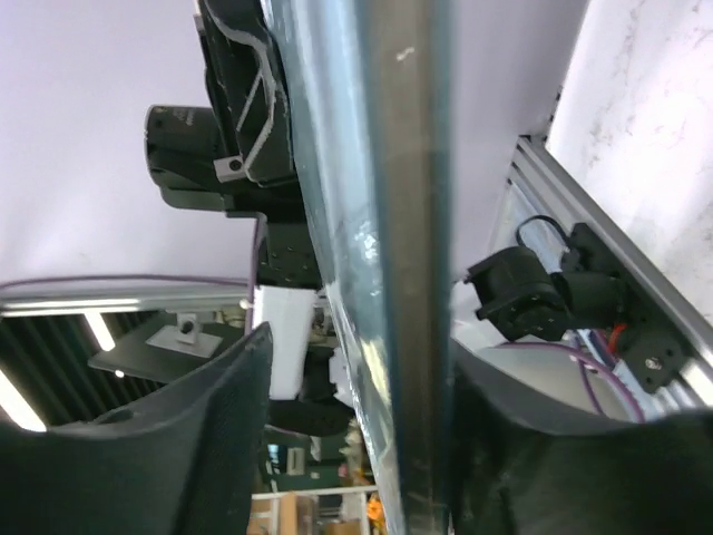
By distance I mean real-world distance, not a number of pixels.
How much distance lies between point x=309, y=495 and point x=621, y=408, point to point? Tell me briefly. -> It comes to 345.5 cm.
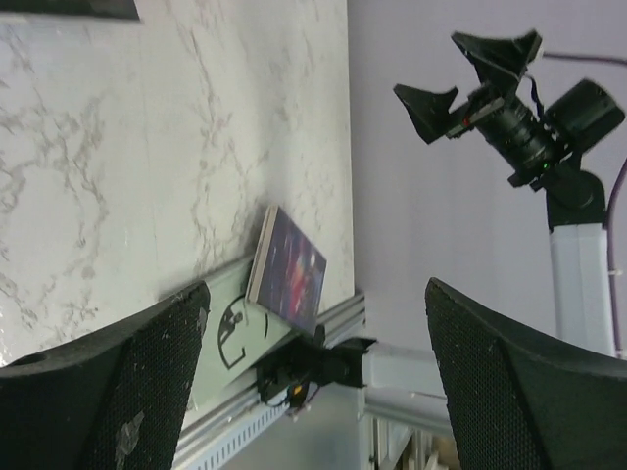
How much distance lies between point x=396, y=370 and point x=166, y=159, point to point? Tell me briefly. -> It comes to 42.8 cm.
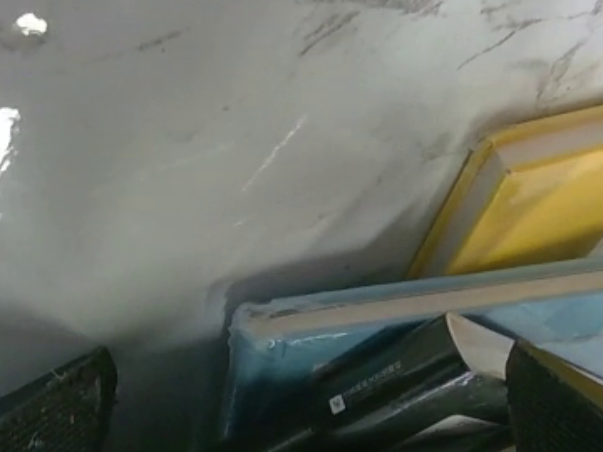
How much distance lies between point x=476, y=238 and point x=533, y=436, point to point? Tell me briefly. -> It comes to 4.9 cm.
